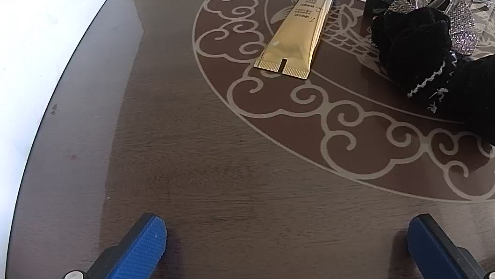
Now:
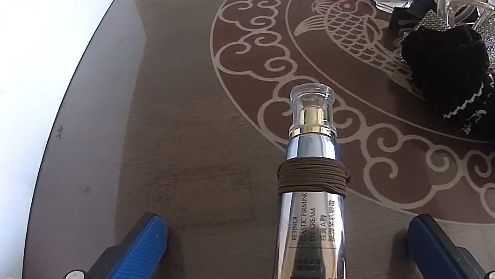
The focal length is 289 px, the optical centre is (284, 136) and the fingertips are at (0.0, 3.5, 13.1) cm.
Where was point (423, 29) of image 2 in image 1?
[389, 13]
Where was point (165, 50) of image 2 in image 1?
[152, 37]
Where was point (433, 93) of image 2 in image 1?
[396, 72]
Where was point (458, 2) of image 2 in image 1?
out of view
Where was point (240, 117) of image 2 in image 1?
[211, 93]
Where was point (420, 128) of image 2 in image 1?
[384, 106]
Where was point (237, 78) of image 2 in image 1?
[213, 61]
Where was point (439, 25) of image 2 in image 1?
[406, 9]
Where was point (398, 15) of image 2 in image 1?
[372, 3]
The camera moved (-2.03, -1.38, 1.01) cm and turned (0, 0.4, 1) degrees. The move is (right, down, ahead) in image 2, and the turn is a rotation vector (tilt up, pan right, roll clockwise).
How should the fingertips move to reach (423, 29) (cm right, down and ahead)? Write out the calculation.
In image 1: (389, 13)
Lens distortion: too large to triangulate
Depth ≈ 15.0 cm
Right of the camera ≈ 8.3 cm
Down from the camera ≈ -6.4 cm
Offset = (right, down, depth) - fingertips = (8.3, -6.4, 15.0) - (0.0, 3.5, 13.1) = (8.3, -9.9, 1.9) cm
Between the fingers? no
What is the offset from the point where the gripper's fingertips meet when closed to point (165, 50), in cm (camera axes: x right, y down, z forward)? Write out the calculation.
In image 1: (152, 37)
Lens distortion: too large to triangulate
Depth ≈ 19.0 cm
Right of the camera ≈ -8.7 cm
Down from the camera ≈ -6.2 cm
Offset = (right, down, depth) - fingertips = (-8.7, -6.2, 19.0) - (0.0, 3.5, 13.1) = (-8.7, -9.7, 5.9) cm
Between the fingers? no
